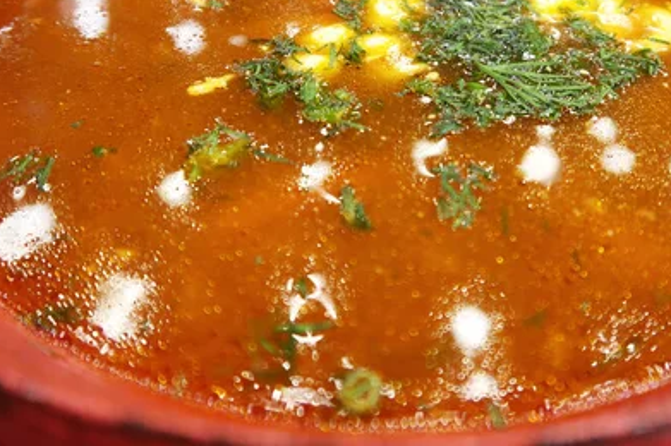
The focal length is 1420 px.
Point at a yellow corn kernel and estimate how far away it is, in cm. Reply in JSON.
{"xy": [388, 0], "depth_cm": 22.5}
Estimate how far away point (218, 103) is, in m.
0.206
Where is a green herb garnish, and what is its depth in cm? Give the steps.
Position in the image: (515, 57)
Edge pixels: (405, 26), (659, 71)
Apparent size = sqrt((659 - 405)^2 + (71 - 26)^2) = 258 px
True size: about 3.9 cm
Distance from the camera = focal length * true size / apparent size = 1420 * 3.9 / 258 = 21.5 cm
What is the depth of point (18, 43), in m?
0.216
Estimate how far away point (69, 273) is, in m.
0.185
